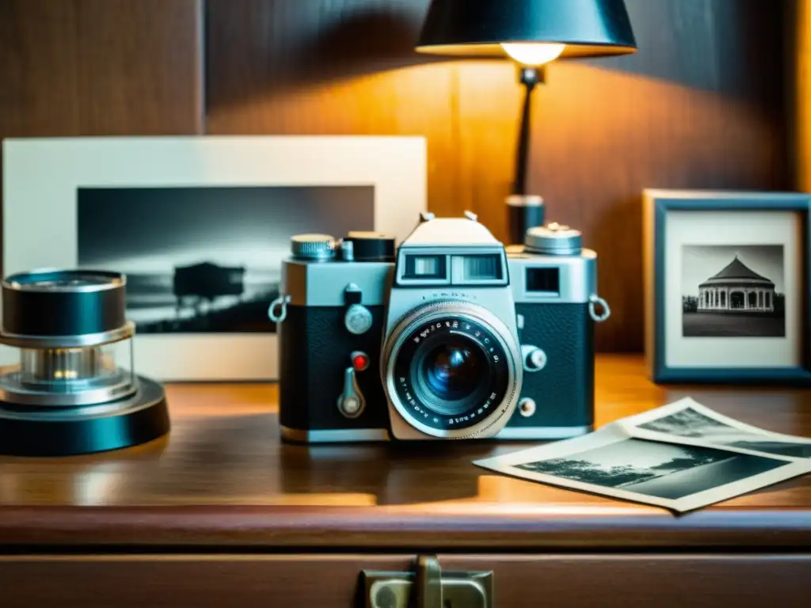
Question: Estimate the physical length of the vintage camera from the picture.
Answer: I'd guess 0.143 m.

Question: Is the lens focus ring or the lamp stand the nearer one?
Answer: I'd say the lens focus ring.

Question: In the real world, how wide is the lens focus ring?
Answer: That'd be about 0.062 m.

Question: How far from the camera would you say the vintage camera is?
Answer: Close to 0.731 m.

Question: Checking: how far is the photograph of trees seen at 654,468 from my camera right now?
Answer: The photograph of trees seen at 654,468 sits about 0.725 m away.

